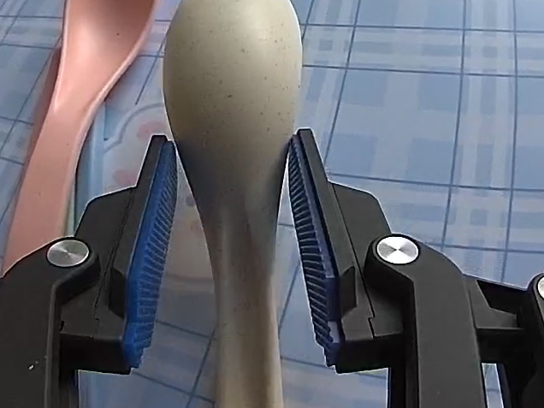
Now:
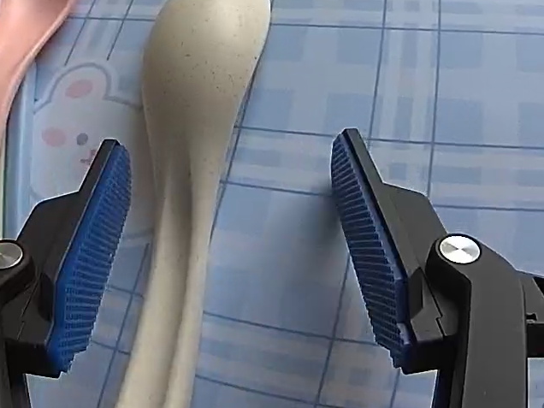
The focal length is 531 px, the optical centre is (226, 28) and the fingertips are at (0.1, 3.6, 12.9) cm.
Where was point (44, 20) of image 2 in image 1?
[115, 57]
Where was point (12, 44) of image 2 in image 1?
[82, 83]
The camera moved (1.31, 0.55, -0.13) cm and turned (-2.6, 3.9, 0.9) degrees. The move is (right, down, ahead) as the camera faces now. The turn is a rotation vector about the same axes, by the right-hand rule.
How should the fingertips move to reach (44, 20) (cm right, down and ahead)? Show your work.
Match in image 1: (115, 57)
Lens distortion: too large to triangulate
Depth by eye ≈ 17.8 cm
Right of the camera ≈ -6.4 cm
Down from the camera ≈ -0.3 cm
From the fingertips = (right, down, depth) - fingertips = (-6.4, -0.3, 17.8) - (0.1, 3.6, 12.9) = (-6.5, -3.9, 4.9) cm
If I closed now, would that point be between the fingertips? no
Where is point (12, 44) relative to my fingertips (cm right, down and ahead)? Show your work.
Match in image 1: (82, 83)
Lens distortion: too large to triangulate
Depth by eye ≈ 16.9 cm
Right of the camera ≈ -7.2 cm
Down from the camera ≈ 0.6 cm
From the fingertips = (right, down, depth) - fingertips = (-7.2, 0.6, 16.9) - (0.1, 3.6, 12.9) = (-7.3, -3.0, 4.0) cm
If I closed now, would that point be between the fingertips? no
